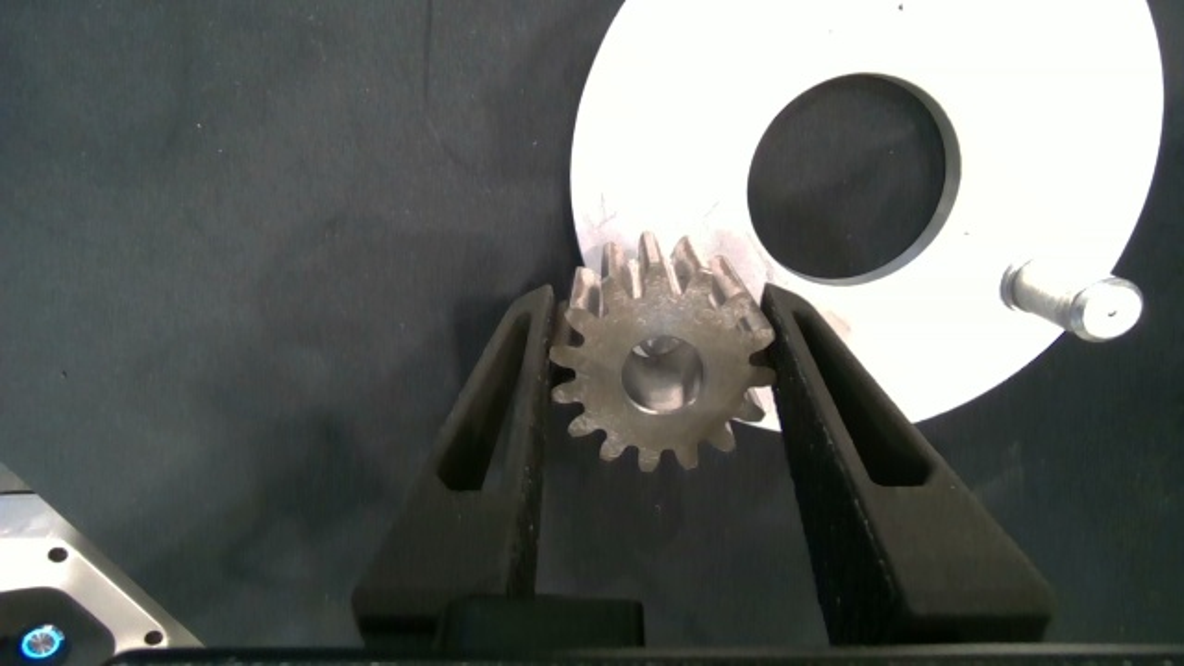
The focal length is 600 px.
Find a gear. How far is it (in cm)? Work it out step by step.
Pixel: (672, 326)
Edges: (569, 327), (770, 384)
Size in pixels = √((770 − 569)² + (384 − 327)²) = 209 px
Actual size ≈ 3.8 cm
Distance from the camera = focal length × actual size / size in pixels = 600 × 3.8 / 209 = 10.9 cm
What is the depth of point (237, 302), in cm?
17.5
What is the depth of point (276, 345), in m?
0.179
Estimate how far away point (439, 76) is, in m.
0.150
